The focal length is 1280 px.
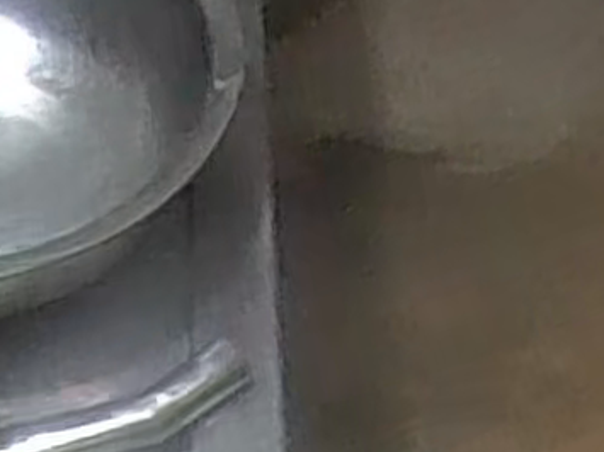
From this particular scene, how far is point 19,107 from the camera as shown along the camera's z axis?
2.816ft

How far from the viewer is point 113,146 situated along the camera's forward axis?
0.834 meters

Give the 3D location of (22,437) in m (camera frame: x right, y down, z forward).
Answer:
(-0.149, 0.114, 0.679)

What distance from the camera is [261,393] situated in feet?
2.244

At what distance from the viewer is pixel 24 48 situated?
859 mm

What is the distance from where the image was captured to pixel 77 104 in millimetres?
845

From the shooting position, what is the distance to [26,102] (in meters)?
0.860

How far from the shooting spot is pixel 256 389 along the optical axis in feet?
2.252

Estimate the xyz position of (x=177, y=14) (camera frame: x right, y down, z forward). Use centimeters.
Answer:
(-8.4, -14.4, 86.6)

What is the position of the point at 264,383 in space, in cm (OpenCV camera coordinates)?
(-2.0, 8.3, 68.5)

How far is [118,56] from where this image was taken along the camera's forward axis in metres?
0.851

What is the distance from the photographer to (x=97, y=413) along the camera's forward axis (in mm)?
680
